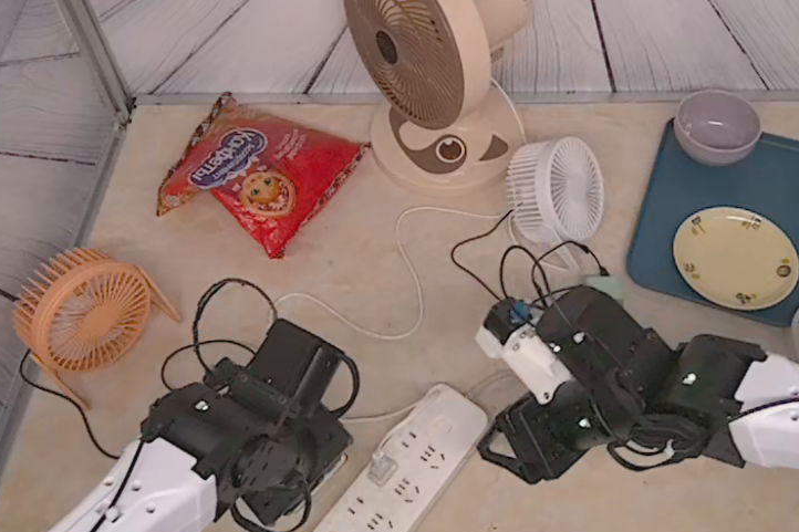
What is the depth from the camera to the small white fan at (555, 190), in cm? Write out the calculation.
Actual span ≈ 14.1 cm
Opposite edges: (509, 158), (601, 221)
Span in pixels = √((601 - 509)² + (221 - 158)²) = 112 px
Focal length ≈ 840 px
Depth = focal length · actual span / span in pixels = 840 · 14.1 / 112 = 105.8 cm
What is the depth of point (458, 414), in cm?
90.9
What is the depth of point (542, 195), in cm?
97.0
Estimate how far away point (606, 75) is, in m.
1.25
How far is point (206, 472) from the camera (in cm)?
54.2
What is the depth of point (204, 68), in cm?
123.9
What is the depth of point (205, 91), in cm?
126.5
